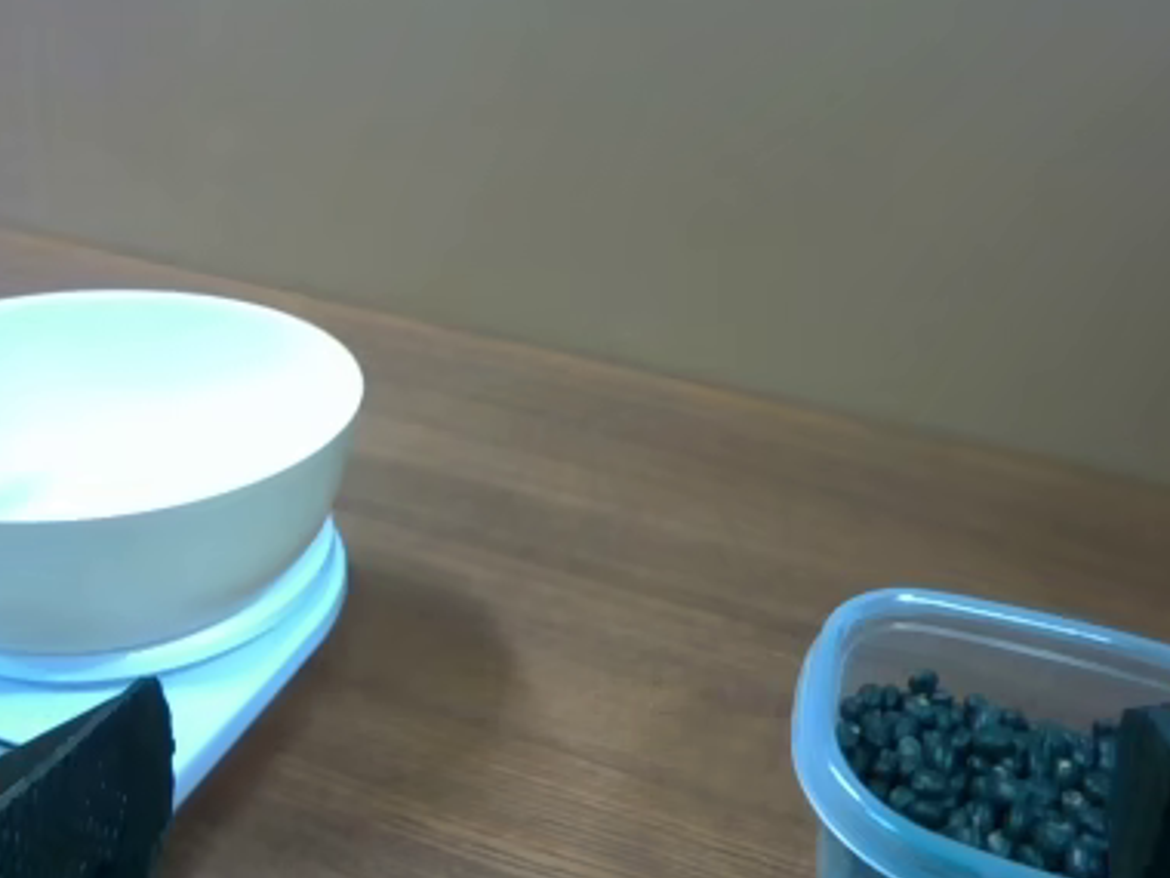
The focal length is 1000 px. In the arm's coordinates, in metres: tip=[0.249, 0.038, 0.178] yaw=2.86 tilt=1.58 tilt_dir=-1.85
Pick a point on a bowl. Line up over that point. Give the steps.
Bowl: pixel (63, 448)
Going straight down, the gripper lands: below the image
Offset right in the image ≈ -0.216 m
Offset up in the image ≈ 0.268 m
Image right, in the arm's axes = (cos(yaw), sin(yaw)) = (cos(2.86), sin(2.86)) = (-0.961, 0.278)
Image up, in the arm's axes = (-sin(yaw), cos(yaw)) = (-0.278, -0.961)
Move = offset right × image right + offset up × image up = -0.216 × (-0.961, 0.278) + 0.268 × (-0.278, -0.961) = (0.133, -0.318) m
Goal = tip + move = (0.249, 0.038) + (0.133, -0.318) = (0.382, -0.280) m
Length of the move = √(0.133² + (-0.318)²) = 0.345 m
Lined up already (within 0.02 m)? 0.345 ≥ 0.02, so no
